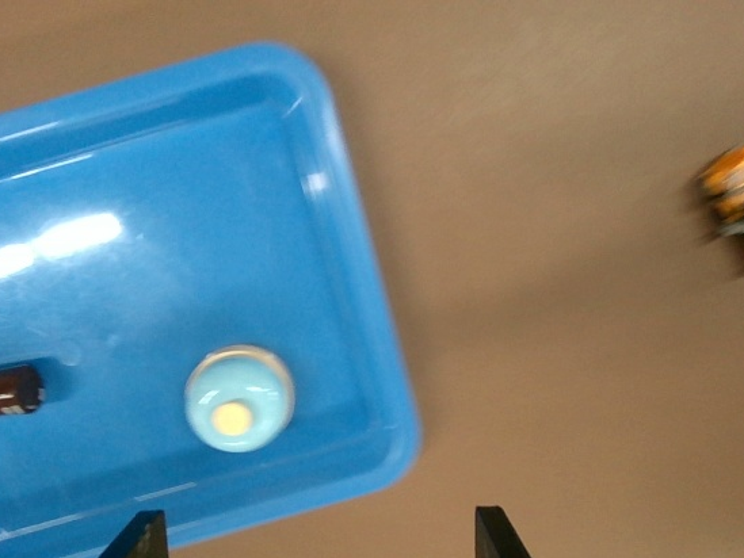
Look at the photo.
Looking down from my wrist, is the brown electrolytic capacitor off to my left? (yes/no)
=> yes
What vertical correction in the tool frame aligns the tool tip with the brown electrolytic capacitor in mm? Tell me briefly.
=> 8 millimetres up.
